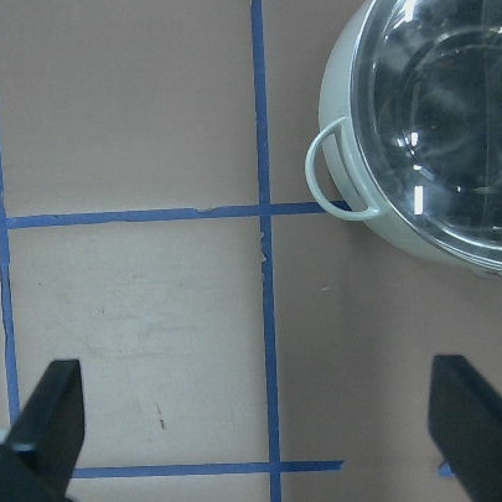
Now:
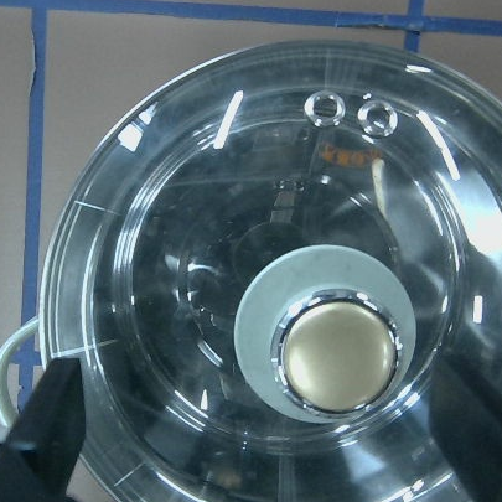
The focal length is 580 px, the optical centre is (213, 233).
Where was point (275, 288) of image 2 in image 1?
out of view
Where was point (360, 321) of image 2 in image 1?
out of view
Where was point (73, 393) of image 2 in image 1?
on the gripper
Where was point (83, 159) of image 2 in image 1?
[296, 49]
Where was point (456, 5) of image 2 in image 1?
out of view
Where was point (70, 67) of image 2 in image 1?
out of view
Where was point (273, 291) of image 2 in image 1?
out of view
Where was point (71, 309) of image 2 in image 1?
[364, 107]
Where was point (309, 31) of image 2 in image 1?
out of view
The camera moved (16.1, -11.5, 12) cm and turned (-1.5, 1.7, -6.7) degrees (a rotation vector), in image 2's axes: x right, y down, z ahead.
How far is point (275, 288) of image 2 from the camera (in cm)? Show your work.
Same point in image 1: out of view, so can't triangulate
Estimated depth ~ 21.6 cm
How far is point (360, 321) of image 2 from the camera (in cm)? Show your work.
Same point in image 1: out of view, so can't triangulate
Estimated depth ~ 19.3 cm
